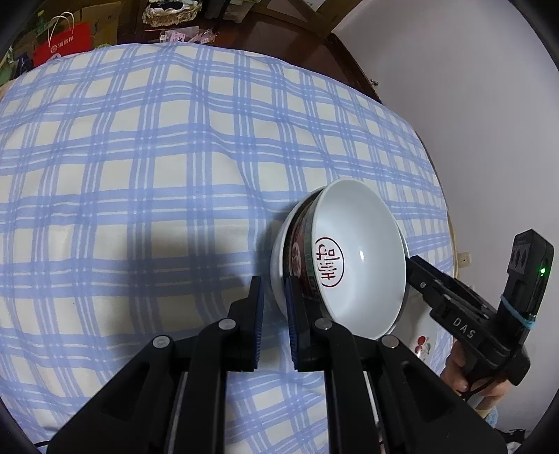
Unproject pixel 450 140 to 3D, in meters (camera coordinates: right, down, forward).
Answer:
(0.982, -0.490, 0.846)

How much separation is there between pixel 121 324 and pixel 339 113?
352mm

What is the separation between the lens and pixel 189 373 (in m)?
0.049

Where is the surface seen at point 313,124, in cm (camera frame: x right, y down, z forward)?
(4.7, -13.2, 25.1)

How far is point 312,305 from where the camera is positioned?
0.093 meters

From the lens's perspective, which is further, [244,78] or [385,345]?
[244,78]

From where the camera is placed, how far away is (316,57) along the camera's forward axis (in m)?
1.196

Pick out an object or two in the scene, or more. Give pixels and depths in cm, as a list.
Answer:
- checked cloth [139, 174]: 14.7 cm

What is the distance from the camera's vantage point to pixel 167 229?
0.148 meters

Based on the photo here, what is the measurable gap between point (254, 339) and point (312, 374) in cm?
14.8

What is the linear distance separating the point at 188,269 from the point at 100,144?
14.1 cm

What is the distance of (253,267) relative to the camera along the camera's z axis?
0.556 feet

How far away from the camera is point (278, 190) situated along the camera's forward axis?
0.650 feet

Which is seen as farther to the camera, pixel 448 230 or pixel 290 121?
pixel 448 230

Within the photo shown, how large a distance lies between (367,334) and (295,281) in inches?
3.30

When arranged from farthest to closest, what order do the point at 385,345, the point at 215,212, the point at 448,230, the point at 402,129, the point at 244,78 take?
the point at 448,230
the point at 402,129
the point at 244,78
the point at 215,212
the point at 385,345

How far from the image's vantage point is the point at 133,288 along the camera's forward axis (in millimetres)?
125

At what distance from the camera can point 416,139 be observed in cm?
41.0
